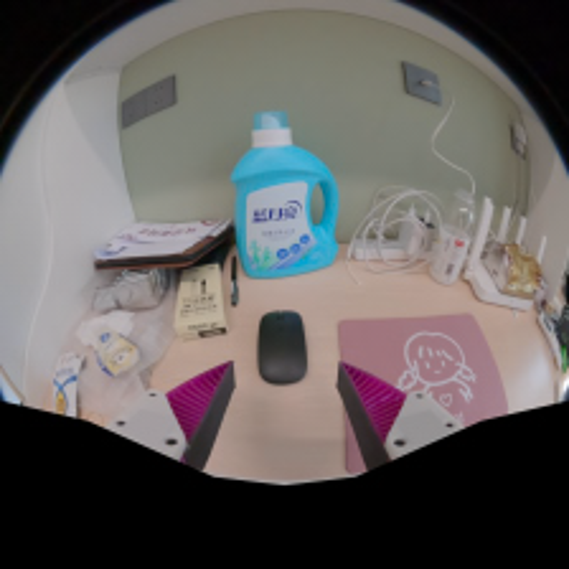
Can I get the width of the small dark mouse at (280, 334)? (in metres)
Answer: Around 0.050 metres, I'd say.
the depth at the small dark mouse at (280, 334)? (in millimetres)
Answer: Maybe 263 millimetres.
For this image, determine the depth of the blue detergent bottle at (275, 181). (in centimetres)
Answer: It's 29.3 centimetres away.
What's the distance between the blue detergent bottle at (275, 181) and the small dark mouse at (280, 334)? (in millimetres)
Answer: Around 208 millimetres, point to point.
